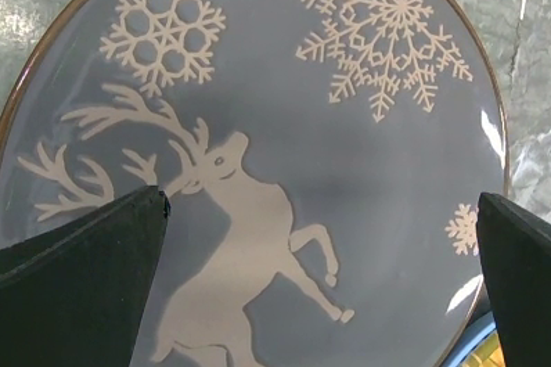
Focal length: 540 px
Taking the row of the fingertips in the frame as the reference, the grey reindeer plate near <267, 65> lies above it.
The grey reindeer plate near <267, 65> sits 7.7 centimeters from the gripper's fingertips.
